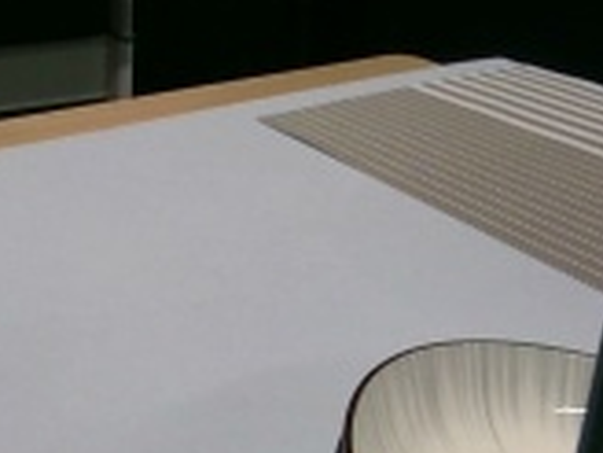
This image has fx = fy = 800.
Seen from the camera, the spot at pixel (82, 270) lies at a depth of 35.8cm.
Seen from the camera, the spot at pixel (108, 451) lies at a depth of 25.6cm.
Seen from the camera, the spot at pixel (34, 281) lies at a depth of 34.4cm.
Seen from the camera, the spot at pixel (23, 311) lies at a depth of 32.1cm.
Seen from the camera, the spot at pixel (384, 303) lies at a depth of 36.9cm.
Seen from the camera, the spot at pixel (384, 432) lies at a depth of 21.3cm.
